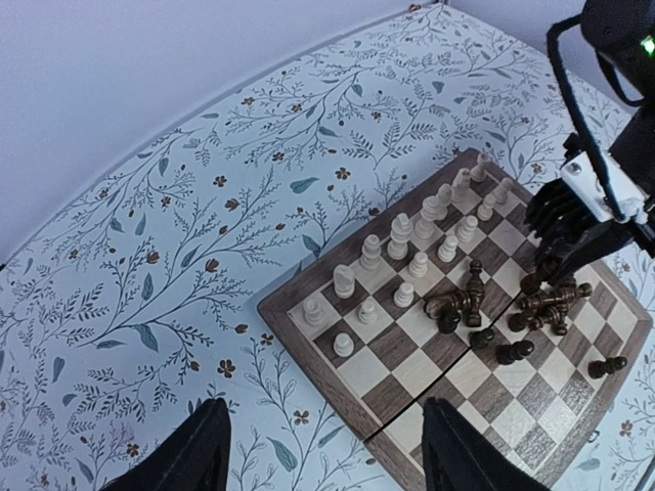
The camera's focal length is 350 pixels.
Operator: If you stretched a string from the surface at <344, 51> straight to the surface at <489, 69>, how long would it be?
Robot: about 23.8 centimetres
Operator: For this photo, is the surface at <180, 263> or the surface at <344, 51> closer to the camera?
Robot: the surface at <180, 263>
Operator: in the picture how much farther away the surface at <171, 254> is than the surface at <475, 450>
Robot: about 28.7 centimetres
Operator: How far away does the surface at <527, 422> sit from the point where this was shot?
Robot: about 22.2 centimetres
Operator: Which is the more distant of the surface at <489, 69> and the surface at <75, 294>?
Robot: the surface at <489, 69>
